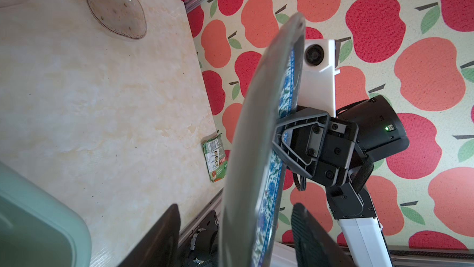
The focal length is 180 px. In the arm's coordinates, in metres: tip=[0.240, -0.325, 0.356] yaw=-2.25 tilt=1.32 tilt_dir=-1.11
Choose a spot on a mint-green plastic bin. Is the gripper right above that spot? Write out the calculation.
Mint-green plastic bin: pixel (36, 235)
Where the gripper would land: (87, 227)
Error right in the picture ≈ -0.023 m
Error up in the picture ≈ -0.005 m
Picture right, in the arm's axes = (cos(yaw), sin(yaw)) = (cos(-2.25), sin(-2.25)) = (-0.628, -0.778)
Picture up, in the arm's axes = (-sin(yaw), cos(yaw)) = (0.778, -0.628)
Move = error right · picture right + error up · picture up = -0.023 · (-0.628, -0.778) + (-0.005) · (0.778, -0.628) = (0.011, 0.021) m
Target = tip + move = (0.240, -0.325) + (0.011, 0.021) = (0.251, -0.304) m
Distance to move = √(0.011² + 0.021²) = 0.024 m
Lined up (within 0.02 m)? 0.024 ≥ 0.02, so no
